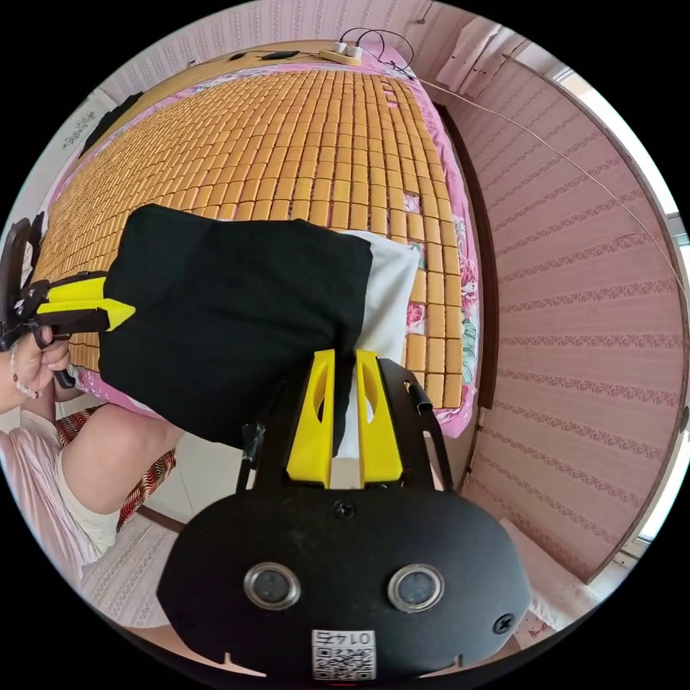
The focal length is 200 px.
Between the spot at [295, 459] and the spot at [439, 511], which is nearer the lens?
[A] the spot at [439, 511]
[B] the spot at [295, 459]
A
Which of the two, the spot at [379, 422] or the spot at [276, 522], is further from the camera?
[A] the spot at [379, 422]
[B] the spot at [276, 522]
A
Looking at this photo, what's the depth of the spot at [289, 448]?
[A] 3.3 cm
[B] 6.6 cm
B
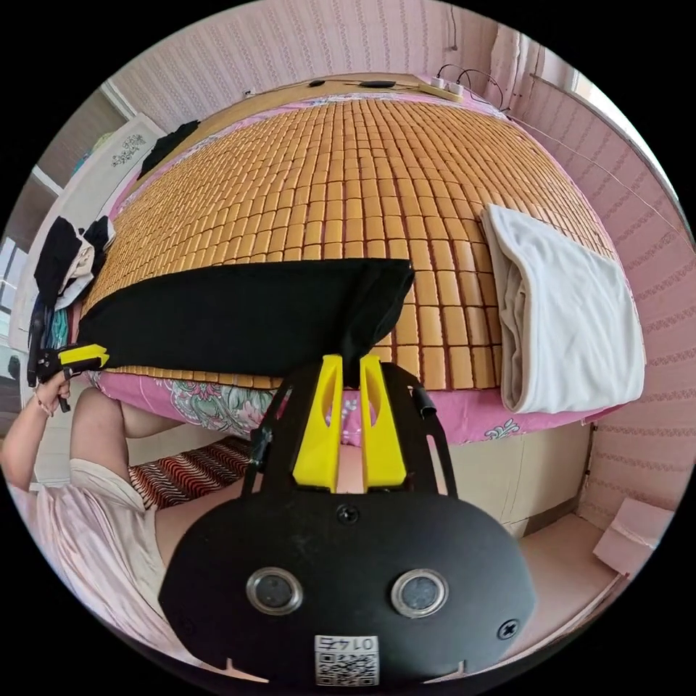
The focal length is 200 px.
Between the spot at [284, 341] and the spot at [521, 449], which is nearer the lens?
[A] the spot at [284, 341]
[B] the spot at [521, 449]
A
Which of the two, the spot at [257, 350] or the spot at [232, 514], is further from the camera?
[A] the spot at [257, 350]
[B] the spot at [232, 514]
A
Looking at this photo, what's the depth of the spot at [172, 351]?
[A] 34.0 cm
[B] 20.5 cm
B
